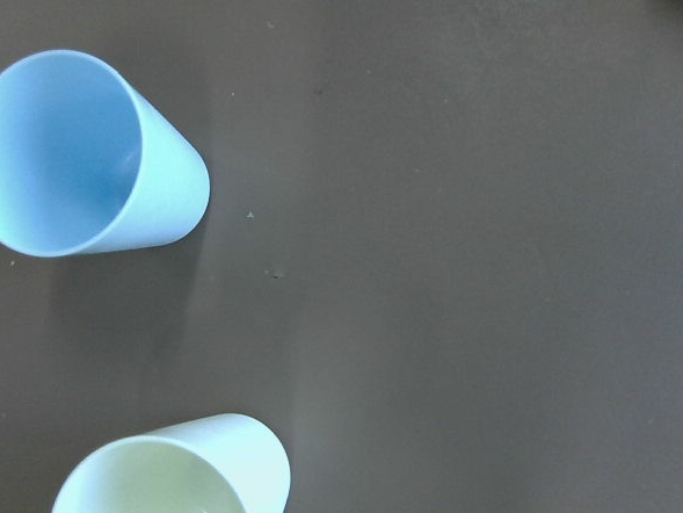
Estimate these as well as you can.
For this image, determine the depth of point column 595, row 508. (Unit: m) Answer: About 0.234 m from the camera.
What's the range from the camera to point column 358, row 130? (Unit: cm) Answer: About 26.2 cm.
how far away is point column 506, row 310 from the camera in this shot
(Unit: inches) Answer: 9.7 in from the camera.
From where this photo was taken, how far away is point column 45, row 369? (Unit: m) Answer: It's 0.280 m away.
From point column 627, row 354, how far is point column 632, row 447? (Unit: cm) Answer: Around 4.0 cm, point to point.
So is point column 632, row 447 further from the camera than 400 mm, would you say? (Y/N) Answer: N.
